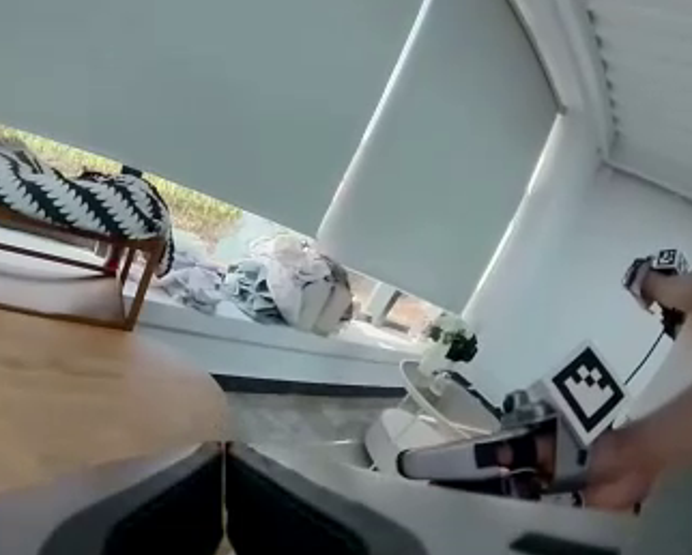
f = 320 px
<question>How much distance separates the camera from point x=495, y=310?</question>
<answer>266.8 cm</answer>
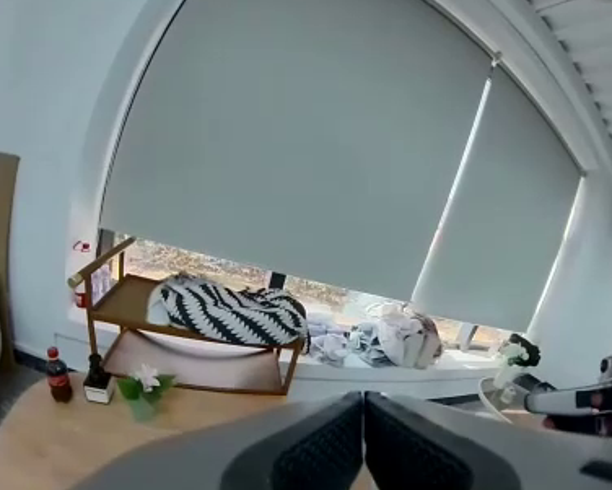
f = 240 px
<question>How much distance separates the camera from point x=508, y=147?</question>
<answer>130.4 cm</answer>
